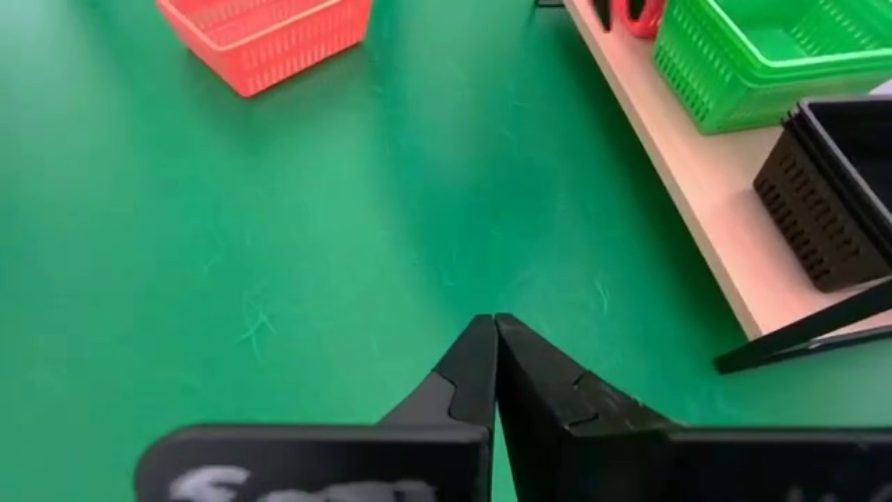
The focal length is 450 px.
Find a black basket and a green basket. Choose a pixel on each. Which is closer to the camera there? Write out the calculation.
Black basket: at (823, 186), depth ≈ 24.3 cm
Green basket: at (747, 56), depth ≈ 27.6 cm
Compare the depths: 24.3 < 27.6
Closer to the camera: black basket
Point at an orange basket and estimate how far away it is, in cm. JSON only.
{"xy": [258, 39], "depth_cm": 32.5}
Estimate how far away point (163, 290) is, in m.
0.276
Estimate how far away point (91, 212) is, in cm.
29.6
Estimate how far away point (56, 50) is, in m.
0.366
